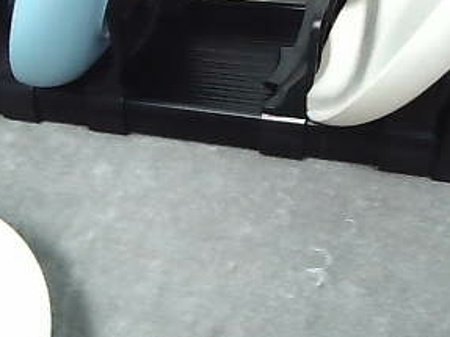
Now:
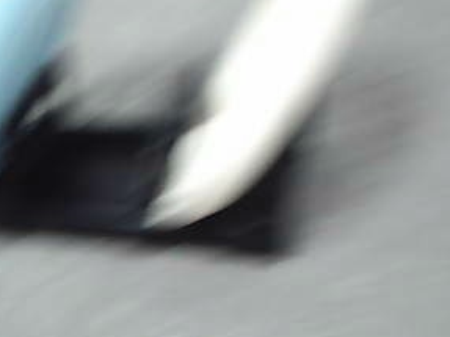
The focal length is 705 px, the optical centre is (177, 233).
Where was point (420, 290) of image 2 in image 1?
out of view
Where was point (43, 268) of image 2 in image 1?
[156, 172]
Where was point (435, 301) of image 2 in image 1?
out of view
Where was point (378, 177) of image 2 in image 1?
out of view
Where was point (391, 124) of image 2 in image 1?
out of view
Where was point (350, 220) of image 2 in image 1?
out of view
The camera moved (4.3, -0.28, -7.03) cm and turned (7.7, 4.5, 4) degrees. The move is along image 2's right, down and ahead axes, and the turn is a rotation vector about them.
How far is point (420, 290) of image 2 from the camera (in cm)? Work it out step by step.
Match in image 1: out of view, so can't triangulate
Depth ≈ 39.4 cm
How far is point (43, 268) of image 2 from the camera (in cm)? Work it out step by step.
Match in image 1: (156, 172)
Lens distortion: small
Corrected for the turn = (156, 172) rotated by (-7.7, -4.5, -4) degrees = (100, 270)
Disparity in x = 100 − 43 = 57 px
Pixels from centre = 100 − 177 = -77 px
Depth = (focal length × move right − pixels from centre × move ahead) / disparity = (705 × 4.3 − (-77) × (-7.03)) / 57 = (3031.5 − 541.31) / 57 = 2490.19 / 57 = 43.7 cm
